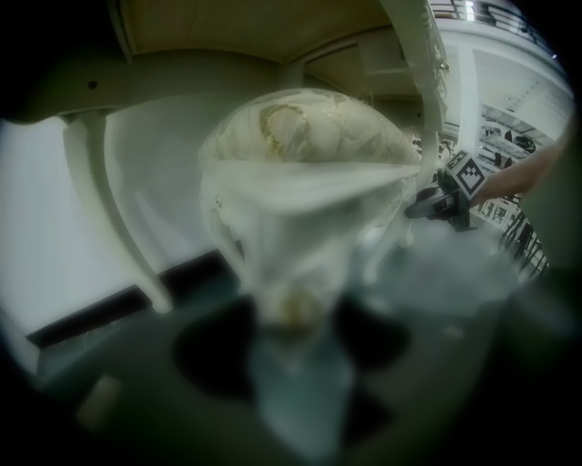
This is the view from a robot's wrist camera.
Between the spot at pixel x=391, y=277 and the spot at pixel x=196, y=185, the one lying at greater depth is the spot at pixel x=391, y=277.
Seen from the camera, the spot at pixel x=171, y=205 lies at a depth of 11 in.
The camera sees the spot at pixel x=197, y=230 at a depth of 14 in.
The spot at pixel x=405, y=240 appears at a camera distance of 22 in.
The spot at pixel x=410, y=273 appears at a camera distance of 19 in.
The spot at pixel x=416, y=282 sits 18 in from the camera.
